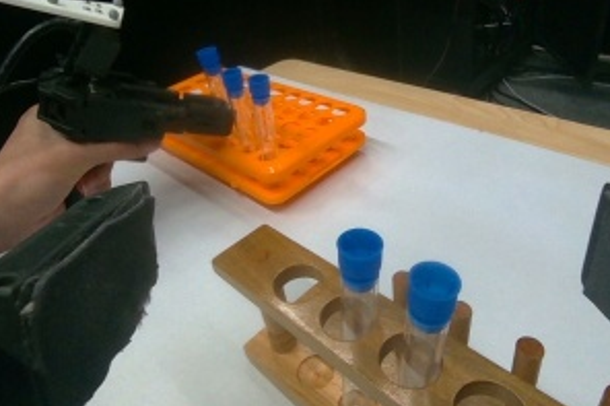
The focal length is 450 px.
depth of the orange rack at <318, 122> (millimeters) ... 408
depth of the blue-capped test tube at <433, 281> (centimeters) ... 14
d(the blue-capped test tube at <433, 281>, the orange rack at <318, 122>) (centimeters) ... 28
